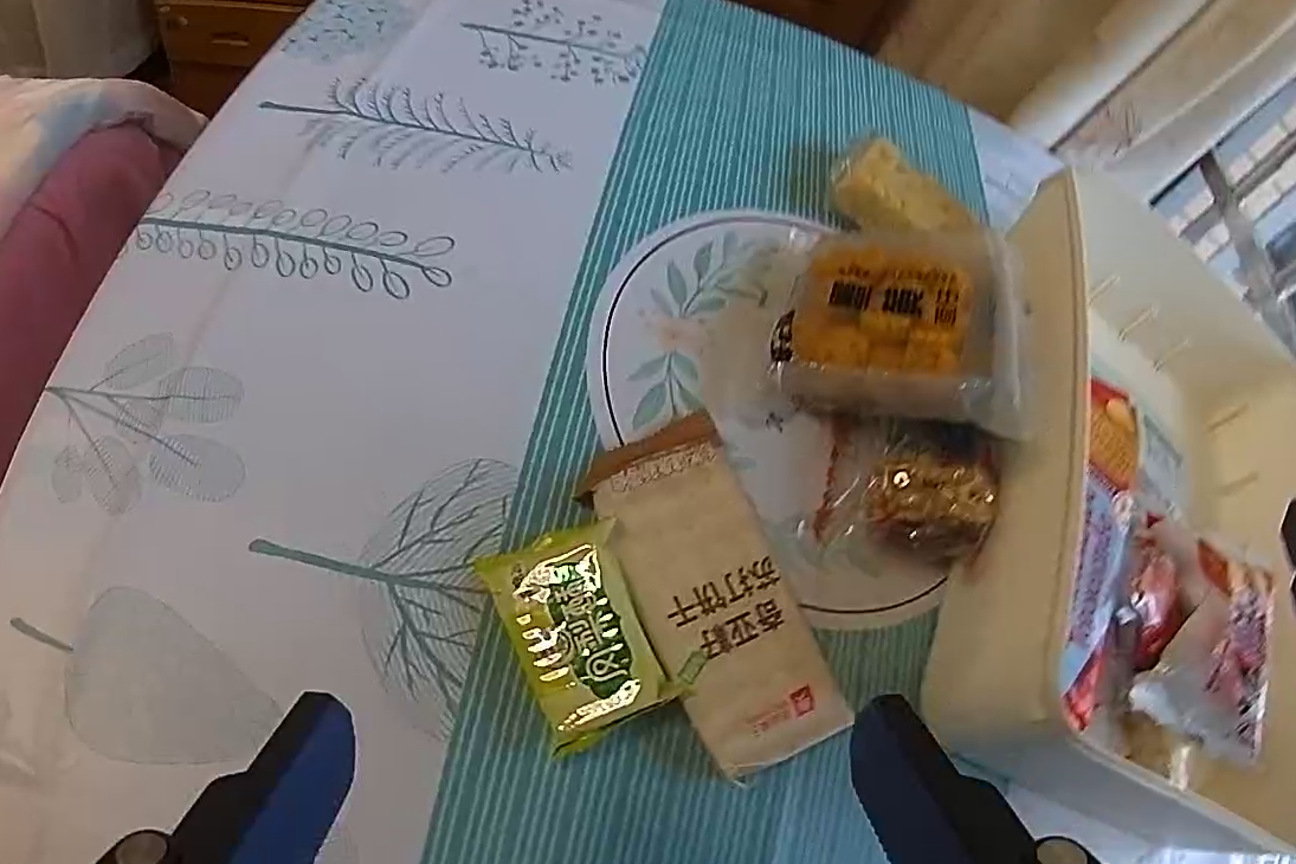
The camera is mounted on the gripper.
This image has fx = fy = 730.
To get the gold-ish candy wrapper out of the picture by the shortest sideways route, do I slide it left or right?
Answer: right
Would light from a torch held at the beige soda cracker pack have to travel left or right across the picture to reach the gold-ish candy wrapper?
Answer: right
